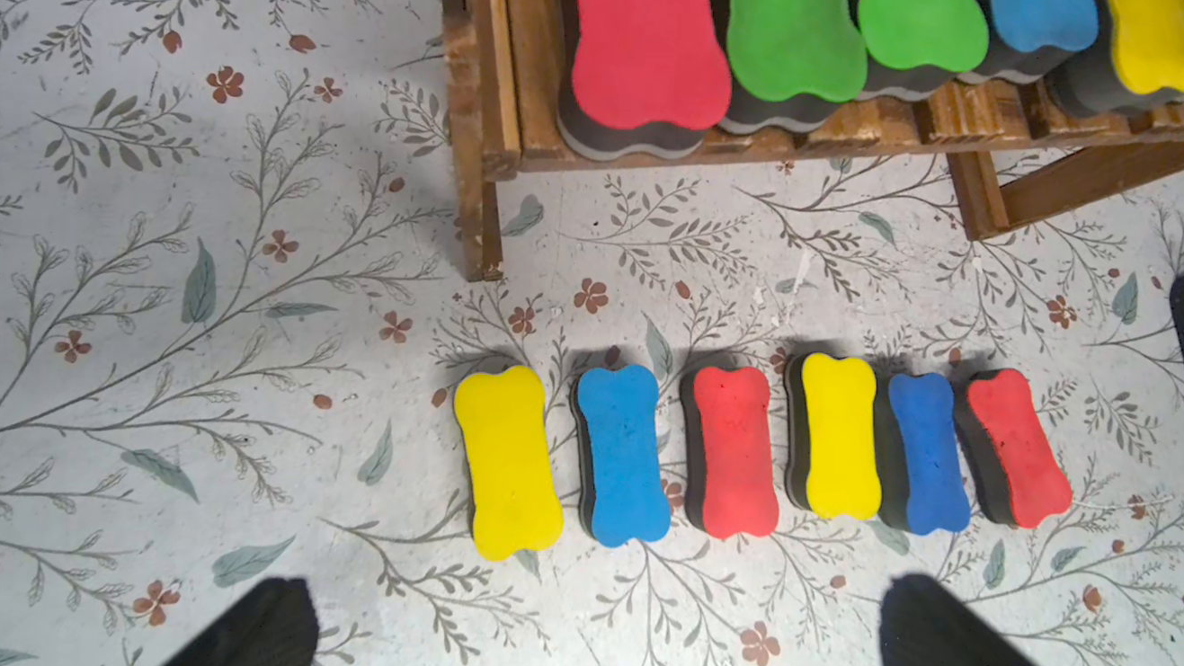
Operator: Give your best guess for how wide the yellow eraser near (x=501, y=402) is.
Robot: 34 millimetres, roughly.
